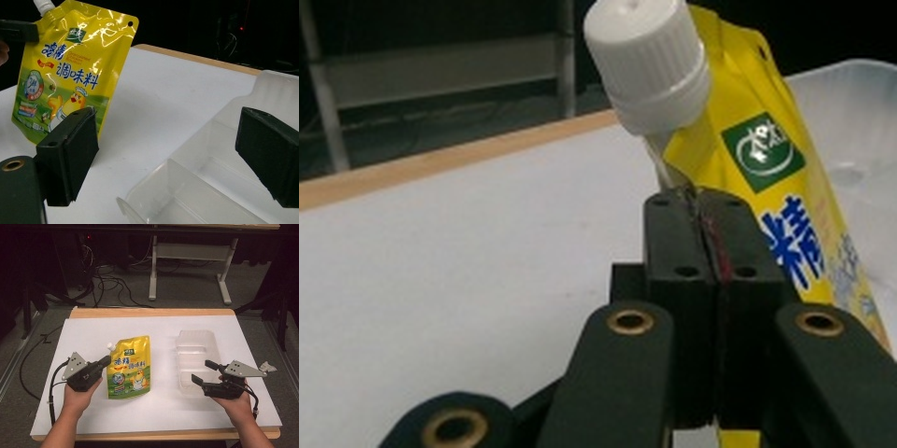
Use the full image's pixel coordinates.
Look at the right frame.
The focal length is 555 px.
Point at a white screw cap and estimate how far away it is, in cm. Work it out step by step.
Location: (651, 52)
Opposite edges: (602, 76), (698, 36)
Size in the image = sqrt((698 - 602)^2 + (76 - 36)^2) = 104 px
True size ≈ 2.3 cm
Depth = focal length * true size / size in the image = 555 * 2.3 / 104 = 12.3 cm
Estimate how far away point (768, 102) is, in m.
0.155
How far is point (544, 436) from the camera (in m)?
0.053
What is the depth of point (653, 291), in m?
0.081
